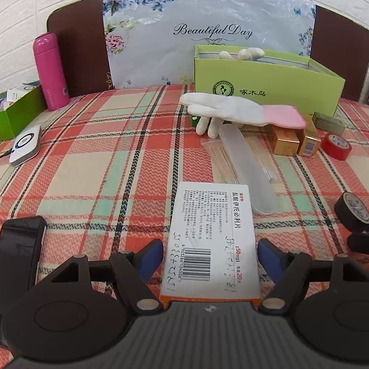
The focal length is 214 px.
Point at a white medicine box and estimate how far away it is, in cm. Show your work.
Location: (210, 234)
Opposite edges: (167, 241), (256, 242)
Size in the image = sqrt((256 - 167)^2 + (242 - 241)^2) = 89 px
True size ≈ 6.0 cm
Distance = focal length * true size / size in the image = 214 * 6.0 / 89 = 14.4 cm
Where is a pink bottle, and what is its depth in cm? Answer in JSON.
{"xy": [51, 71], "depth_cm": 32.6}
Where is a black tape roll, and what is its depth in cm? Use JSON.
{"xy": [353, 211], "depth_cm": 17.7}
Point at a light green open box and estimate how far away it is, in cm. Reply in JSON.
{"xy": [268, 82], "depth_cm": 31.7}
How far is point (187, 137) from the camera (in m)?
0.285
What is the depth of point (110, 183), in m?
0.221
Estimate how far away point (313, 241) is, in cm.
17.8
